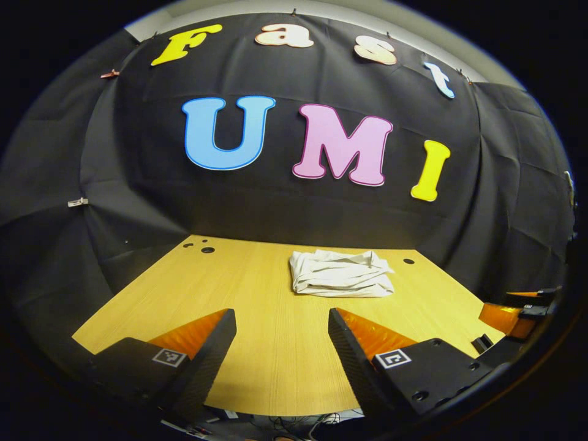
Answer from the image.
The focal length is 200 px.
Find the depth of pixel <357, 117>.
approximately 0.571 meters
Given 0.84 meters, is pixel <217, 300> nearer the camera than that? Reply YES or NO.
YES
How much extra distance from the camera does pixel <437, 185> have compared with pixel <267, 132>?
approximately 0.100 meters
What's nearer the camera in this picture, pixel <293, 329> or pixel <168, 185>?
pixel <293, 329>
